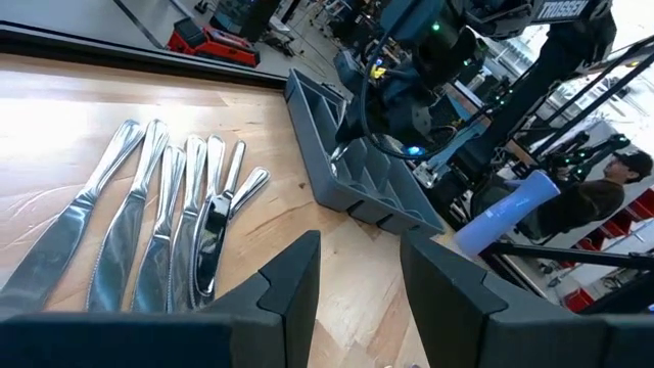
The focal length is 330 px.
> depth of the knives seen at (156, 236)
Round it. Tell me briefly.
Maybe 22 centimeters.
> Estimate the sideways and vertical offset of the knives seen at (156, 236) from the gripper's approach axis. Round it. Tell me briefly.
It's 13 centimeters to the left and 5 centimeters down.
